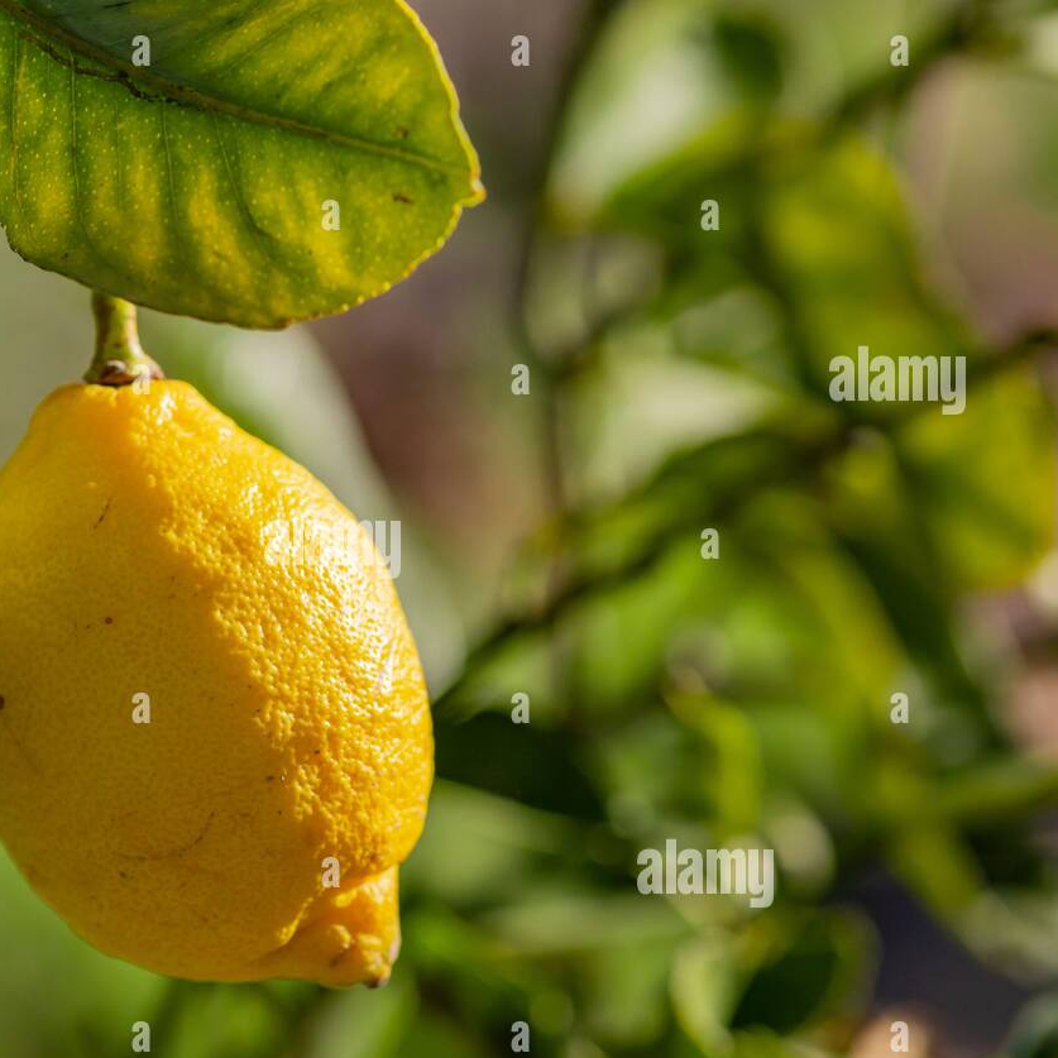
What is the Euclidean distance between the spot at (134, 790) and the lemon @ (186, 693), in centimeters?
about 1.4 cm
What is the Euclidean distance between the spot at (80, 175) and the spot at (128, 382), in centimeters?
about 4.4 cm
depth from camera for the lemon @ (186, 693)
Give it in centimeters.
about 32.3 cm
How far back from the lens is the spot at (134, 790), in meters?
about 0.323 m
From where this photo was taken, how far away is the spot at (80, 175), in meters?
about 0.318 m
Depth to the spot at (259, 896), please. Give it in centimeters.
about 33.1 cm
